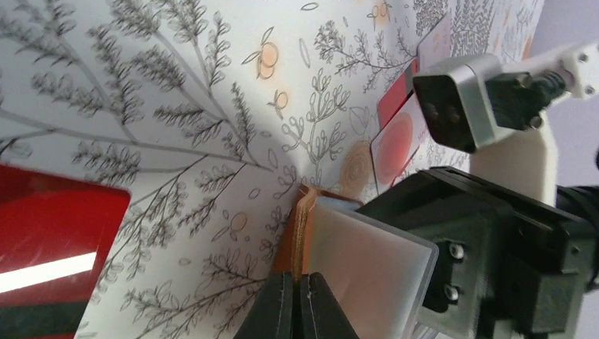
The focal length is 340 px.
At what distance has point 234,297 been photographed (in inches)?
6.19

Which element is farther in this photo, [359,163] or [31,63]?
[359,163]

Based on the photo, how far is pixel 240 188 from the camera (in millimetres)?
140

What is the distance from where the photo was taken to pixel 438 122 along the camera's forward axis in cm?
17.8

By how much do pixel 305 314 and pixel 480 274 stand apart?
113 millimetres

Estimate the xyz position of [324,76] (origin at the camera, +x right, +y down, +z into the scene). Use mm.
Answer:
(12, -44, 161)

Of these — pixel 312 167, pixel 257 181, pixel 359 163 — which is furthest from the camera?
pixel 359 163

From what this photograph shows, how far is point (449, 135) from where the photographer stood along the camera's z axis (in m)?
0.175

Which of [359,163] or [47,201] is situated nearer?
[47,201]

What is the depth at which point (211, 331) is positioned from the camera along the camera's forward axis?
0.152 meters

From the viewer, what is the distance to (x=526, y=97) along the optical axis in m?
0.137

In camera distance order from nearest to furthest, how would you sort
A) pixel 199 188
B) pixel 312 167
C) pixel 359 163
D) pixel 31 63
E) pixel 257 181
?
pixel 31 63
pixel 199 188
pixel 257 181
pixel 312 167
pixel 359 163

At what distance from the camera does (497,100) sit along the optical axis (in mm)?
144

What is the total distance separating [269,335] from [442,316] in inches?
5.08

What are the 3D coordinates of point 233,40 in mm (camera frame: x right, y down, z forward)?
(-23, -45, 116)

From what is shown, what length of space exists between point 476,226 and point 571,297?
4.3 cm

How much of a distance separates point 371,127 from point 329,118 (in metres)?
0.049

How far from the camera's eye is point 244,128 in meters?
0.132

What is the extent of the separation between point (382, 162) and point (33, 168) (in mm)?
201

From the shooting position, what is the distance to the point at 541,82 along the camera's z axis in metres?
0.135

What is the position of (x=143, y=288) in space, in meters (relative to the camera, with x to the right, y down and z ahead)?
(-0.055, 0.042, 0.116)

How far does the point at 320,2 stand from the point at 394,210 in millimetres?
105

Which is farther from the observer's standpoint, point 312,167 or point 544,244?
point 312,167
